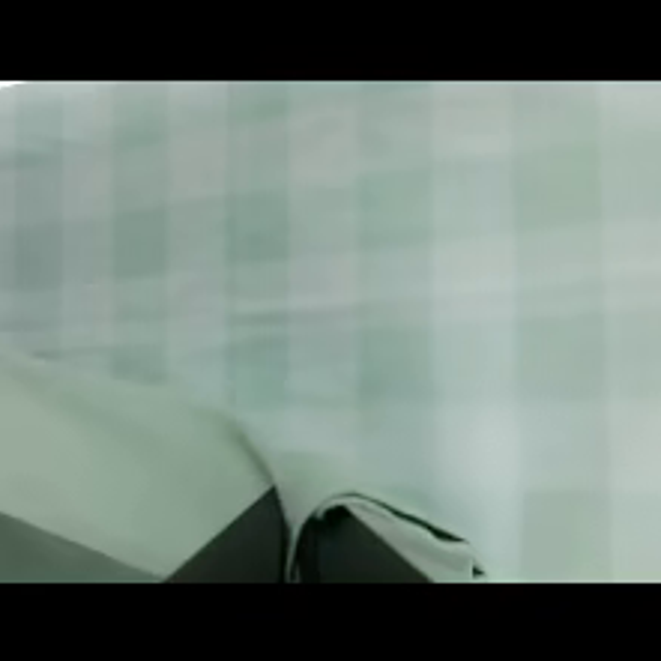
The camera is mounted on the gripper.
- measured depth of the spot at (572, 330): 34 centimeters.
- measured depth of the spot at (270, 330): 39 centimeters.
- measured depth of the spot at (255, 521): 16 centimeters.
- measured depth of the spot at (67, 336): 44 centimeters.
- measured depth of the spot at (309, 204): 39 centimeters.
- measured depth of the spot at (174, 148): 42 centimeters.
